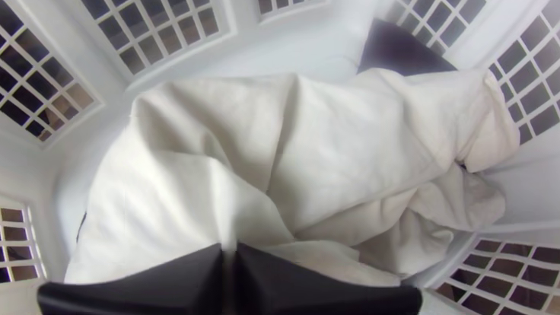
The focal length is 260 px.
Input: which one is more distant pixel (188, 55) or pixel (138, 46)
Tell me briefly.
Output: Comparing how far pixel (188, 55) and pixel (138, 46) are from the camera, the farther is pixel (188, 55).
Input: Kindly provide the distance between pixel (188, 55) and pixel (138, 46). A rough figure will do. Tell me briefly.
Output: The distance separating pixel (188, 55) and pixel (138, 46) is roughly 5 centimetres.
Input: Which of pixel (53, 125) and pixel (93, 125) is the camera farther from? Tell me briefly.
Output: From the camera's viewpoint, the farther of pixel (53, 125) and pixel (93, 125) is pixel (93, 125).
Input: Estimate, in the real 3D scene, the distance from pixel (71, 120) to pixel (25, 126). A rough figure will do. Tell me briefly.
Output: The distance of pixel (71, 120) from pixel (25, 126) is about 5 centimetres.
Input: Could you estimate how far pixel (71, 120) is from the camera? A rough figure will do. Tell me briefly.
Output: Along the camera's viewing axis, pixel (71, 120) is 21 centimetres out.
